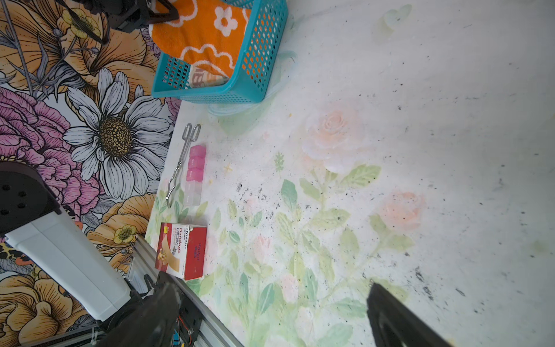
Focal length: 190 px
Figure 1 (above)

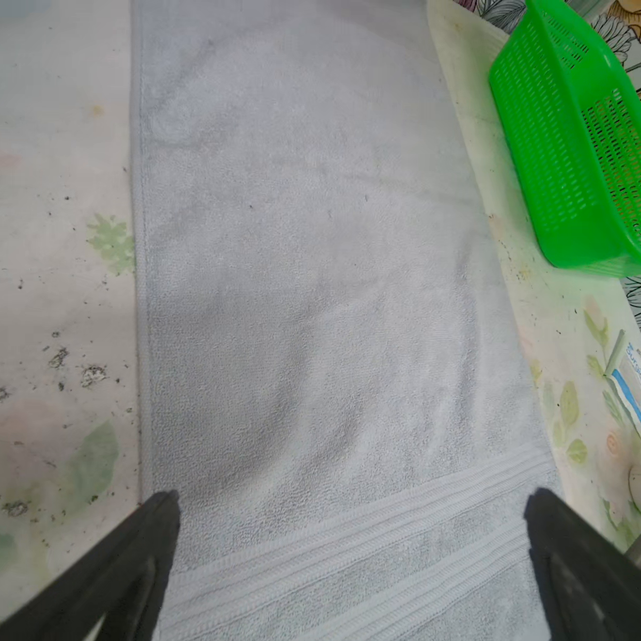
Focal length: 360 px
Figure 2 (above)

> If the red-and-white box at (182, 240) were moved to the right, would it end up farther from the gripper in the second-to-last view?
no
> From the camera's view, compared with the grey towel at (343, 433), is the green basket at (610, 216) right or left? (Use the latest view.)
right
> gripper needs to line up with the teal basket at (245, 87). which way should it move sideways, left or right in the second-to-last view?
left
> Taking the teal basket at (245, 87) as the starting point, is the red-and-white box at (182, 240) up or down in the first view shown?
down
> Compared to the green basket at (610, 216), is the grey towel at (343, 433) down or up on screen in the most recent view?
down
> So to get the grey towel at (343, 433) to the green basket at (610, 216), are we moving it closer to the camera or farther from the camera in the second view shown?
farther
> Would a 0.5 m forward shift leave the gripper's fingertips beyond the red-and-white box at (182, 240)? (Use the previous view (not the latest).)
yes
